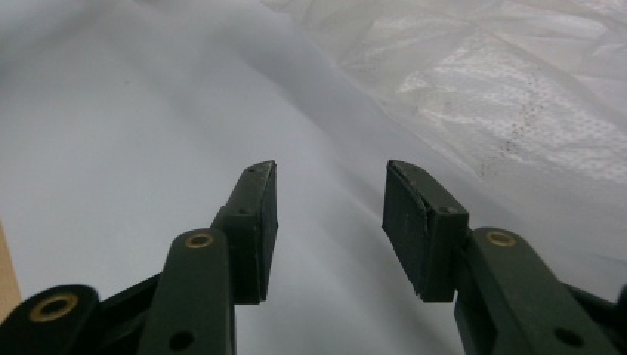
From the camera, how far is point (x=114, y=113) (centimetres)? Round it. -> 20 cm
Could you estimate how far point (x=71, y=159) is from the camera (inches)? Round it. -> 8 in
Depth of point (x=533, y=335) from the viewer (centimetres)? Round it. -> 5 cm
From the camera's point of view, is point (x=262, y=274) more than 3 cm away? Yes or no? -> Yes
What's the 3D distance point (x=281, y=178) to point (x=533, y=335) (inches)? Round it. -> 5 in
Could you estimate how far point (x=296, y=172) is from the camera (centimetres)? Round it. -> 15 cm
